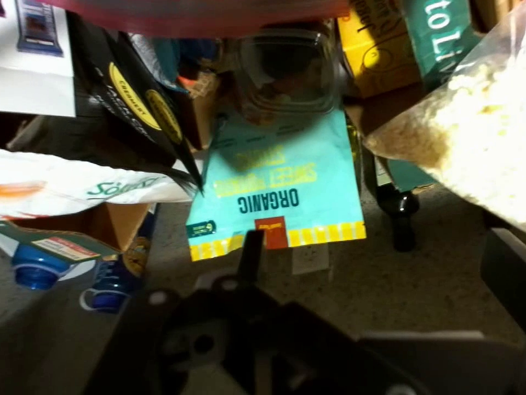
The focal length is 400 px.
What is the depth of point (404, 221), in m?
0.611
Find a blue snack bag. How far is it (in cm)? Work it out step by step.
Pixel: (280, 185)
Endpoints: (262, 124), (278, 248)
Span in the image = sqrt((278 - 262)^2 + (248 - 124)^2) = 125 px
Actual span: about 15.7 cm
Depth = focal length * actual span / span in the image = 400 * 15.7 / 125 = 50.2 cm
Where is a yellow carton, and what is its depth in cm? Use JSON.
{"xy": [375, 41], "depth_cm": 43.4}
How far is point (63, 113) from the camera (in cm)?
33.4
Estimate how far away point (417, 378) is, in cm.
7.7
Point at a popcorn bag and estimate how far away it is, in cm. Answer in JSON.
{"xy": [524, 133], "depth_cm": 25.9}
